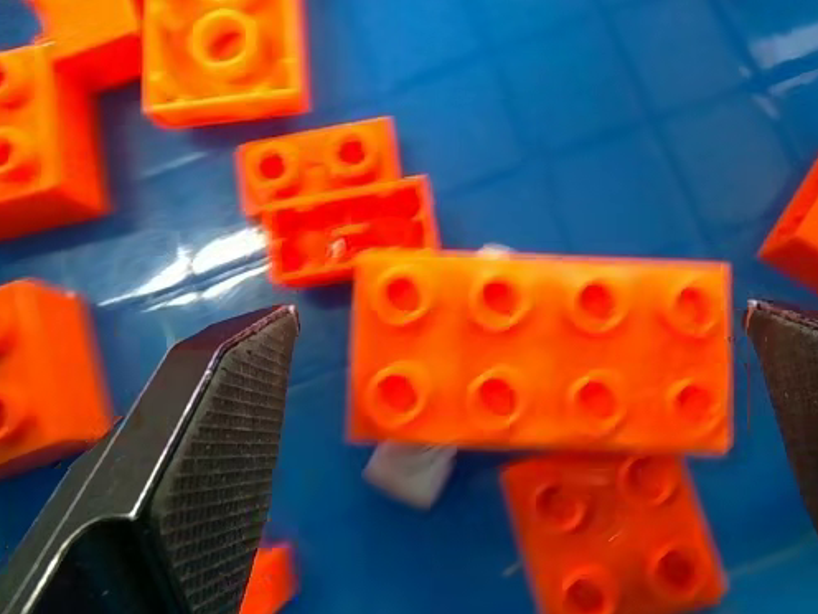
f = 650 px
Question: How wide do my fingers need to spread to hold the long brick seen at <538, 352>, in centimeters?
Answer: 3.0 centimeters

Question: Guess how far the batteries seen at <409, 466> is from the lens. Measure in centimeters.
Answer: 11.3 centimeters

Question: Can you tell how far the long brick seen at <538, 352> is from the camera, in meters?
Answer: 0.103 meters

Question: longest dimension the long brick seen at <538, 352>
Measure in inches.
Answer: 2.4 inches

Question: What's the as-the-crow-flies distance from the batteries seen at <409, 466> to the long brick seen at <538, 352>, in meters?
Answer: 0.031 meters

